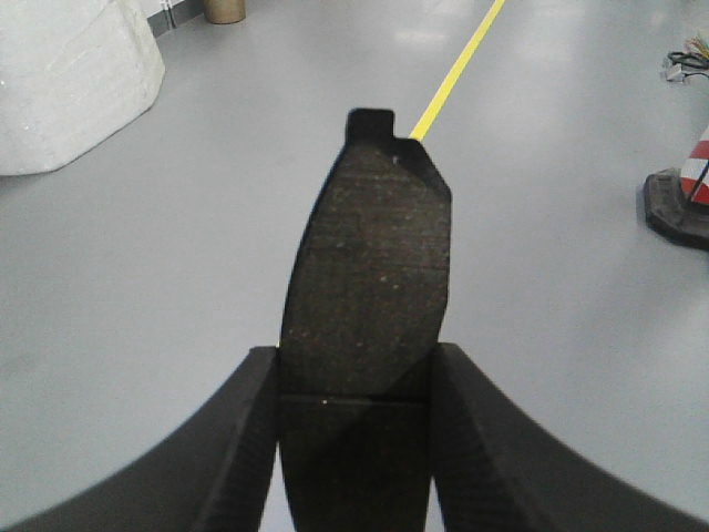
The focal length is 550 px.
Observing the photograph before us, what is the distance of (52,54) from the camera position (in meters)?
1.923

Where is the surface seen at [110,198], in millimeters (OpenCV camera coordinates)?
(-847, -171, 1917)

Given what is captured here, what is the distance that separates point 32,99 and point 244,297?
1095 millimetres

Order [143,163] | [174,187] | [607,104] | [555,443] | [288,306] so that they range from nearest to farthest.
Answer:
[555,443] < [288,306] < [174,187] < [143,163] < [607,104]

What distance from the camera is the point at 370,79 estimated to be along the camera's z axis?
2.624 meters

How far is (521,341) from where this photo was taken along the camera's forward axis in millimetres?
1398

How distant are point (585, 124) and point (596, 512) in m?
2.432

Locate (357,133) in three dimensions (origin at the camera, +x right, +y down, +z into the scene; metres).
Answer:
(0.001, -0.025, 0.120)

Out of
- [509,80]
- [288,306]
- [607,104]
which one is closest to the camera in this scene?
[288,306]

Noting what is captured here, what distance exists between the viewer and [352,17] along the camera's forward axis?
3323 millimetres

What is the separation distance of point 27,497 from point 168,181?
1159 mm

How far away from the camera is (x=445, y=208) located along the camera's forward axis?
12.2 cm

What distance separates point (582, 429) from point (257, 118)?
5.736 feet

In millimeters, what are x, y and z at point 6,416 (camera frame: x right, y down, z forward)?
(-790, 383, 1252)

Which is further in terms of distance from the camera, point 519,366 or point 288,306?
point 519,366

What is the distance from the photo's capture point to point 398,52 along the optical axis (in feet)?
9.411

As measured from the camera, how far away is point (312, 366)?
0.122m

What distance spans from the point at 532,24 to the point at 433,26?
1.830 ft

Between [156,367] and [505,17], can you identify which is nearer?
[156,367]

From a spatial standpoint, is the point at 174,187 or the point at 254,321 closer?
the point at 254,321

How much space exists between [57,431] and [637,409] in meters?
1.299

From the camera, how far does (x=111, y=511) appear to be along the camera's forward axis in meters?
0.067

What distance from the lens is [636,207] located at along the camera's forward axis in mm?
1818
